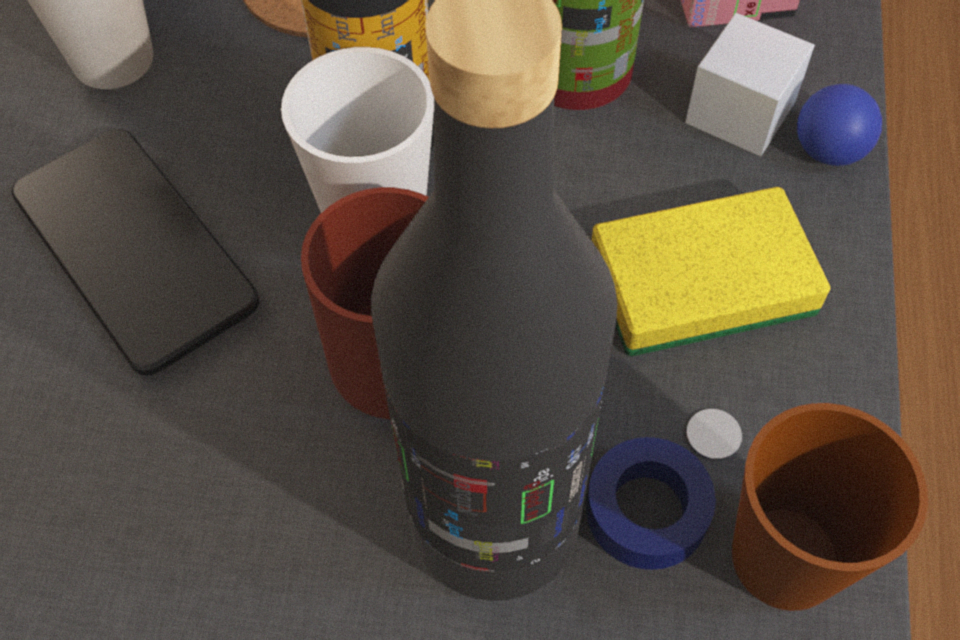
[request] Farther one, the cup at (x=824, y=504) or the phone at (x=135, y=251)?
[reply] The phone sits farther back.
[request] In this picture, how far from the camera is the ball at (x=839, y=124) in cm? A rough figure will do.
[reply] The depth is 57 cm.
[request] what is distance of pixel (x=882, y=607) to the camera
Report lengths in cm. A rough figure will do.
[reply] 48 cm, roughly.
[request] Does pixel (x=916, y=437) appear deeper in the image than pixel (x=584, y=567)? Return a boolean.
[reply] True
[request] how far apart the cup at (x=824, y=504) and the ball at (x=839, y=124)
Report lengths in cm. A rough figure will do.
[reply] Estimated: 20 cm.
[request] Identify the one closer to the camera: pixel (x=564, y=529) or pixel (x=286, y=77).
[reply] Pixel (x=564, y=529) is closer.
